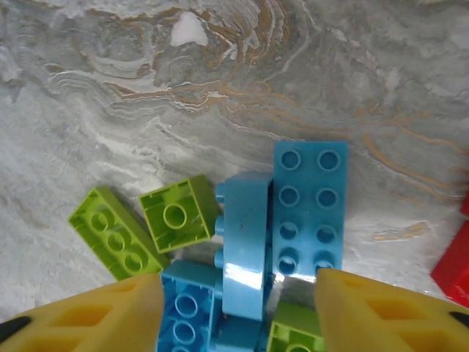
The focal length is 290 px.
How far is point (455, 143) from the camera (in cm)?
12.4
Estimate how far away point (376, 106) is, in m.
0.131
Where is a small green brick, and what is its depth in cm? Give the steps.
Position in the image: (176, 213)
Endpoints: (172, 184), (193, 244)
Apparent span = √((193 - 172)² + (244 - 184)²) = 64 px
Actual span ≈ 3.1 cm
Distance = focal length × actual span / apparent span = 290 × 3.1 / 64 = 14.0 cm
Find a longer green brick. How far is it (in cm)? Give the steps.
Position in the image: (117, 235)
Endpoints: (96, 255), (137, 220)
Apparent span = √((137 - 96)² + (255 - 220)²) = 54 px
Actual span ≈ 3.4 cm
Distance = focal length × actual span / apparent span = 290 × 3.4 / 54 = 18.3 cm
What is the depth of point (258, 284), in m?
0.126
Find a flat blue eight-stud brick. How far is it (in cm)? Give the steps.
Position in the image: (308, 213)
Endpoints: (306, 280), (311, 141)
Apparent span = √((311 - 306)² + (280 - 141)²) = 139 px
Actual span ≈ 6.4 cm
Distance = focal length × actual span / apparent span = 290 × 6.4 / 139 = 13.4 cm
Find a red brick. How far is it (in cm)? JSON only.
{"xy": [454, 268], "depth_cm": 12.0}
